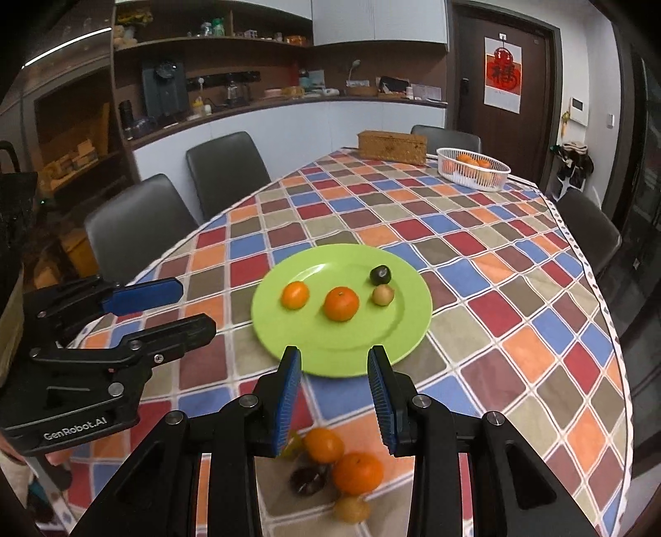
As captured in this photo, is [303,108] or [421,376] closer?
[421,376]

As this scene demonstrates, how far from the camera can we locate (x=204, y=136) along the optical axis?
87.2 centimetres

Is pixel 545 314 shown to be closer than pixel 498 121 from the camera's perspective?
Yes

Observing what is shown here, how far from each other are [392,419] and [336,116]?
2.112 metres

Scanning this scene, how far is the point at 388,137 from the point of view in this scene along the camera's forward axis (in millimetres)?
780

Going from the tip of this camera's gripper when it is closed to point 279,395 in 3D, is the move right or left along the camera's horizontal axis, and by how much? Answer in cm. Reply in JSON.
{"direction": "left", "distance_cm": 2.1}

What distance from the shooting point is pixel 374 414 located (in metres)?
0.215

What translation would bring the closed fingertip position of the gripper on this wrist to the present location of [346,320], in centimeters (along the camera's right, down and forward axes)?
(1.3, 0.6, 16.8)

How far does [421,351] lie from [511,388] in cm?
11.8

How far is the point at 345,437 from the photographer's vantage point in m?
0.200

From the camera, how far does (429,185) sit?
2.114 ft

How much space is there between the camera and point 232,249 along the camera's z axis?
438 mm

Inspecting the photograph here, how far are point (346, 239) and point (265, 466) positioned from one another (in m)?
0.360

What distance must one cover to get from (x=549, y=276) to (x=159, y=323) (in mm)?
656

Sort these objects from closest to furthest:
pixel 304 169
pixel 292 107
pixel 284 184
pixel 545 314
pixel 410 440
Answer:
pixel 410 440
pixel 545 314
pixel 284 184
pixel 304 169
pixel 292 107

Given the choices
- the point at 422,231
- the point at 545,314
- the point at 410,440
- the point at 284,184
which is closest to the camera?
the point at 410,440

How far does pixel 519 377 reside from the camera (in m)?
0.222

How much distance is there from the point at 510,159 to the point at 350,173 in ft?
6.286

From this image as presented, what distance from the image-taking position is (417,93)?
149.0 cm

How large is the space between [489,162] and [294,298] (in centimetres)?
85.9

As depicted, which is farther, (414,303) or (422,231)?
(422,231)

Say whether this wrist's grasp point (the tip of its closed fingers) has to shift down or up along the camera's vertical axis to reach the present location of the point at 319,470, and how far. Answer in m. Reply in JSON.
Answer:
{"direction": "down", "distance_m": 0.112}

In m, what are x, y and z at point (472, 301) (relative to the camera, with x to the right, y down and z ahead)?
(0.190, 0.024, 0.315)

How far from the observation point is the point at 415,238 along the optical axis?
0.434 meters

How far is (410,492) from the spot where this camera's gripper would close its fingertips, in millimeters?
154

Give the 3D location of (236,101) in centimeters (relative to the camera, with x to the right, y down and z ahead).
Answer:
(-61.7, -116.0, 122.0)

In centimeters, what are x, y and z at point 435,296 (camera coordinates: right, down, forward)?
(13.7, 1.6, 32.6)
